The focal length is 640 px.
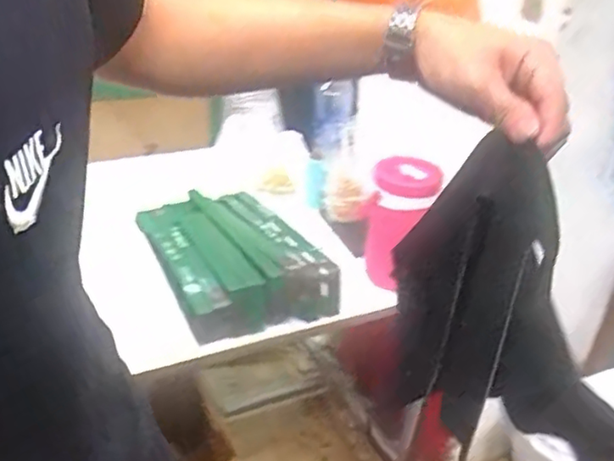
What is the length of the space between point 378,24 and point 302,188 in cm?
116.6

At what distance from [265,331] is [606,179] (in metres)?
0.985

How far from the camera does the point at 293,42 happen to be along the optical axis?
18.88 inches

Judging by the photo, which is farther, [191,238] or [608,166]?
[608,166]

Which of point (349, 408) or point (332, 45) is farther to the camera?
point (349, 408)

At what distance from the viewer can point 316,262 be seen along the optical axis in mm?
1258

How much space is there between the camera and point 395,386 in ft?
6.159

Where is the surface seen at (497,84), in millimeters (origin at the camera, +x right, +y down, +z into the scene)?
(135, -103, 452)

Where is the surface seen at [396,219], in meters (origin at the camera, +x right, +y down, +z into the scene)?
(0.188, -0.024, 1.343)

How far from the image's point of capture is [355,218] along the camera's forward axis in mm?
1452

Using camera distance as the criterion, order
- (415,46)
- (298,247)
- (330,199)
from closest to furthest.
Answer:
(415,46), (298,247), (330,199)

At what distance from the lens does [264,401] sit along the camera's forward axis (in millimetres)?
2044

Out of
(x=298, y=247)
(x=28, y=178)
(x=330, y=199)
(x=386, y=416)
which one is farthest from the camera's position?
(x=386, y=416)

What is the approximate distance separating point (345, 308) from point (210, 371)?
92.9cm

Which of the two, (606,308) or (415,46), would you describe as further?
(606,308)

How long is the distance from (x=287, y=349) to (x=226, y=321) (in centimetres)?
108.6

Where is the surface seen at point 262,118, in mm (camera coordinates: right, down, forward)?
(-125, -315, 1790)

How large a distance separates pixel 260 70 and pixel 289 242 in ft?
2.794

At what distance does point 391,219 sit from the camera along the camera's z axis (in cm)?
135.1

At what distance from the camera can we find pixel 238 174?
1.793m

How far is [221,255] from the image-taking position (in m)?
1.261

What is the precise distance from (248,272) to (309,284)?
0.123 metres

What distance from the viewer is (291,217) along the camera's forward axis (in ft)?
5.350
